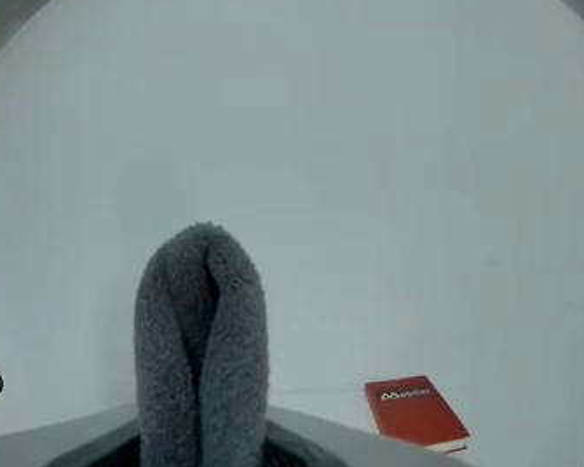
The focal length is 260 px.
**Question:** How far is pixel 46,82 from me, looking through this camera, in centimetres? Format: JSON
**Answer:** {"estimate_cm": 72.7}

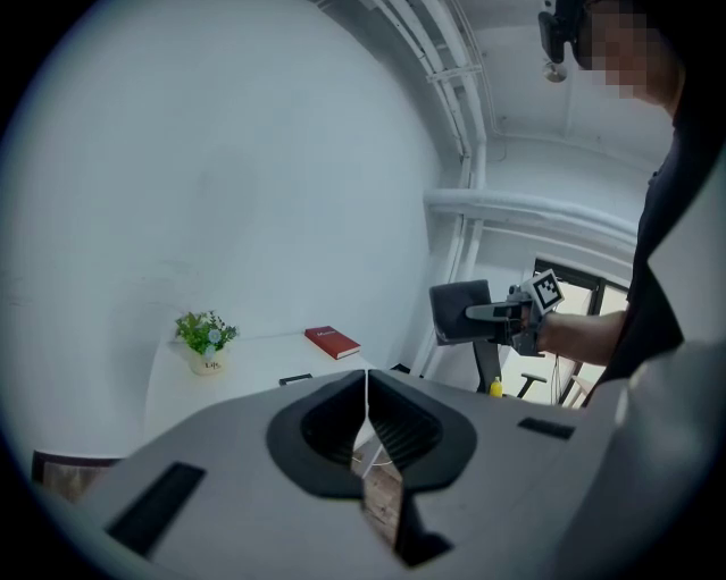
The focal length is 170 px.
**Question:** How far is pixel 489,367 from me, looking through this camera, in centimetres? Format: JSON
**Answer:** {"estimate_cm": 114.1}

